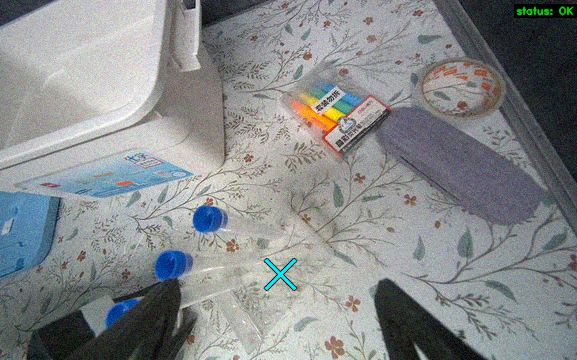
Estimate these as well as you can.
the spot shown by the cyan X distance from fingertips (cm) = 17.5
